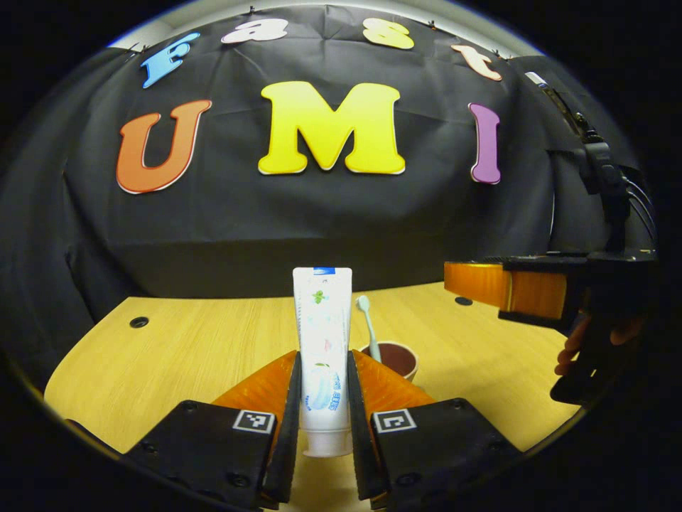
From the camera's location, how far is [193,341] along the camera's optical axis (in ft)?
1.02

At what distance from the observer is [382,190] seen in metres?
0.50

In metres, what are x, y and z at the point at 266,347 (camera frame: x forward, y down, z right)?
(0.330, 0.169, -0.120)

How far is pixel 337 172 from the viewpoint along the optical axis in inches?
18.30

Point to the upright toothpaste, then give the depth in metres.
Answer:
(322,348), 0.123 metres

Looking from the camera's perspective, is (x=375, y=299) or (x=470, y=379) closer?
(x=470, y=379)

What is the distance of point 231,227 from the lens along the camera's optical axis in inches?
17.22

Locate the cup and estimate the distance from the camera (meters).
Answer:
[399,359], 0.228 meters

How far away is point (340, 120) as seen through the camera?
0.43 metres

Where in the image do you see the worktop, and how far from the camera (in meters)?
(195, 348), 0.296 meters

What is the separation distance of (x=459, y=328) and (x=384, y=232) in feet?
0.96

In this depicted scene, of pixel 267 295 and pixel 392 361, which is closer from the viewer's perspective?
pixel 392 361

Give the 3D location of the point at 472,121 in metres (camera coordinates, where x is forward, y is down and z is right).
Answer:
(0.477, -0.452, 0.394)

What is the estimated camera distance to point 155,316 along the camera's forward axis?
1.166 ft

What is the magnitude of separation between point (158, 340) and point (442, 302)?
1.994ft

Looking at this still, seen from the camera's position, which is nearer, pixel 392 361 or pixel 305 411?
pixel 305 411

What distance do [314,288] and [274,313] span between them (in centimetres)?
33.7

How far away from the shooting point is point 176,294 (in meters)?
0.44

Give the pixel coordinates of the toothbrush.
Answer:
(374, 348)

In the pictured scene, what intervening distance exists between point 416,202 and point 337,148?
237 millimetres

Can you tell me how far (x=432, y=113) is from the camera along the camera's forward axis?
1.521 feet
